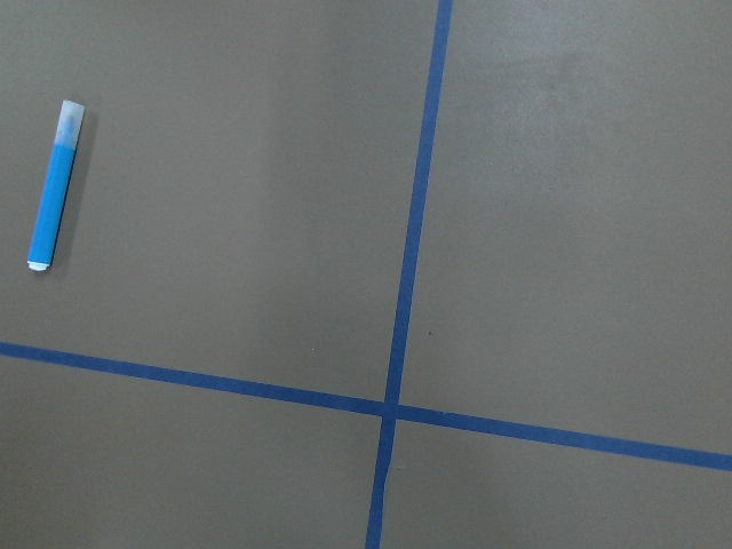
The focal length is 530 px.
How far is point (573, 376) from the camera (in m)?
0.355
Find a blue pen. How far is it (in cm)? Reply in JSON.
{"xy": [72, 111], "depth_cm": 41.0}
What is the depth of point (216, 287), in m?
0.394
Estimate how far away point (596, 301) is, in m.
0.356
